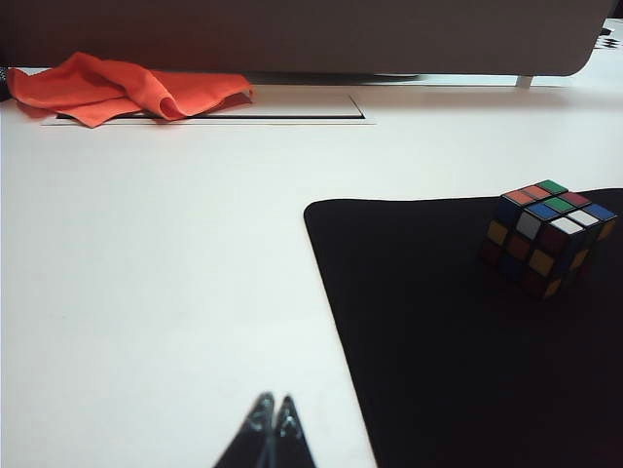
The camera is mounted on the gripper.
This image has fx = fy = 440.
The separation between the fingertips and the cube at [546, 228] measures ten inches.
